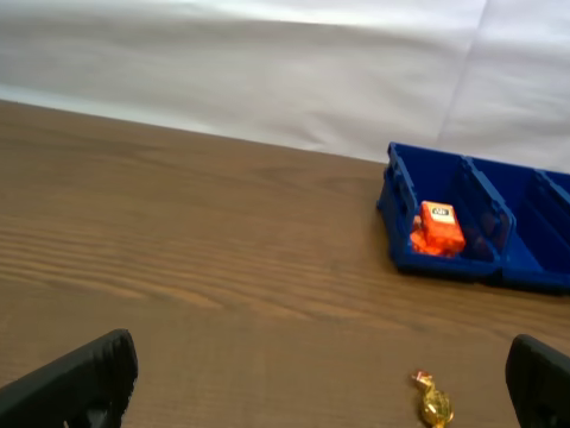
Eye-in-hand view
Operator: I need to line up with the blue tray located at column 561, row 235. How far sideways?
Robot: From here, 254 mm right.
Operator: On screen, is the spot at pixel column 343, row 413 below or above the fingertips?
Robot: The spot at pixel column 343, row 413 appears below the fingertips in the shot.
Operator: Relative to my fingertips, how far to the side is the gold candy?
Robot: Roughly 77 mm right for the gold candy.
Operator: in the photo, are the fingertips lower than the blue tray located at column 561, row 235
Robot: Yes.
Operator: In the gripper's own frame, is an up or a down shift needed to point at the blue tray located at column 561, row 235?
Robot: Move down.
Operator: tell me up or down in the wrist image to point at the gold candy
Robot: Down.
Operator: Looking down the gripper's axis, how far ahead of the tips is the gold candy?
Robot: 110 mm.
